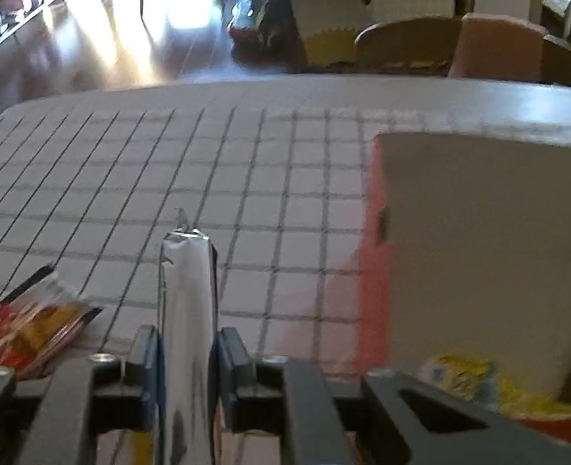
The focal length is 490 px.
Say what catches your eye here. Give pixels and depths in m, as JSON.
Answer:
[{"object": "yellow packet", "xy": [472, 379], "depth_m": 0.281}, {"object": "box", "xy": [528, 237], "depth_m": 0.357}, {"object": "silver strip", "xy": [187, 323], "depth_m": 0.118}]

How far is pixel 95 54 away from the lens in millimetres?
2801

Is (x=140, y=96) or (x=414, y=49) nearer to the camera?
(x=140, y=96)

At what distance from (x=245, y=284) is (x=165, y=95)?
1.141 ft

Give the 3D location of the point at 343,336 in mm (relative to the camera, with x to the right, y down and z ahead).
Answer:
(42, 72, 338)

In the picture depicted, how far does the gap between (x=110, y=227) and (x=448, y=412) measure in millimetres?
396

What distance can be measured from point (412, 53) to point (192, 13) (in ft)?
9.512

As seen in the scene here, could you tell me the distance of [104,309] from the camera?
0.355m

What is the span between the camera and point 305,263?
1.274 feet

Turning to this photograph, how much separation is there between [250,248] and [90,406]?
0.330m

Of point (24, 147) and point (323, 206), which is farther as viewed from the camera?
point (24, 147)

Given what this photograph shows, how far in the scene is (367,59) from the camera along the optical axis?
760 mm

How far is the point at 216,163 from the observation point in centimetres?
49.2

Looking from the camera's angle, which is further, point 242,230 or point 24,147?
point 24,147

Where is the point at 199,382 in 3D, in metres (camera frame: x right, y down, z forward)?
(-0.019, 0.035, 0.109)

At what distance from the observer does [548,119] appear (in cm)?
54.6

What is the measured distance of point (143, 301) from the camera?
1.186 ft

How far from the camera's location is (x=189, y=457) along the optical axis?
0.099 meters
